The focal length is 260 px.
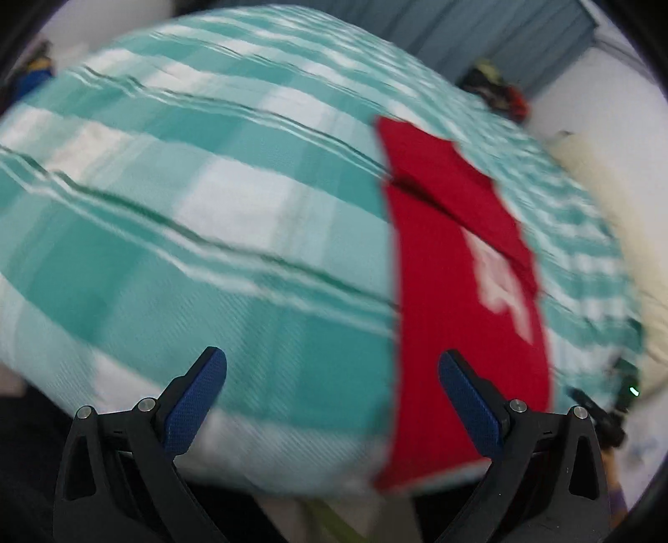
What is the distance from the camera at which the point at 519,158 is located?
896mm

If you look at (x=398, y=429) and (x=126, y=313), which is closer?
(x=126, y=313)

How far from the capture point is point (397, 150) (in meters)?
0.298

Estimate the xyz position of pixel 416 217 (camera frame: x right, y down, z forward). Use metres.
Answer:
(0.088, -0.060, 0.248)

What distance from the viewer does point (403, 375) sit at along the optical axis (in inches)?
6.44

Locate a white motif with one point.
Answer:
[505, 287]

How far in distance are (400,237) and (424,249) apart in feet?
0.090

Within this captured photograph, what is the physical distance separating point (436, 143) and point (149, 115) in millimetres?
428

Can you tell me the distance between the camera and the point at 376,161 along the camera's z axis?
273 millimetres

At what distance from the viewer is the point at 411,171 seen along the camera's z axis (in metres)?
0.287

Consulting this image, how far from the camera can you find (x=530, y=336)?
27.7cm

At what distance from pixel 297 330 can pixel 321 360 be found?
23mm

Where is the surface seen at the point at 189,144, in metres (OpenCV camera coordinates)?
(-0.124, -0.117, 0.180)

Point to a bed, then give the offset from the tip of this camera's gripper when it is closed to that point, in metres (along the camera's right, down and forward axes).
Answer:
(208, 233), offset (-0.078, -0.063, 0.021)

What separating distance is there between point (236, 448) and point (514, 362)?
28.9 centimetres

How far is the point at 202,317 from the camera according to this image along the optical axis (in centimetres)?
12.5

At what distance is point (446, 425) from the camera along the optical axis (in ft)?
0.530

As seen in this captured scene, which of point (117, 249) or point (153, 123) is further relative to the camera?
point (153, 123)

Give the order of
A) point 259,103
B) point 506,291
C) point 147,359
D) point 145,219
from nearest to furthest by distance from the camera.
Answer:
point 147,359 < point 145,219 < point 259,103 < point 506,291
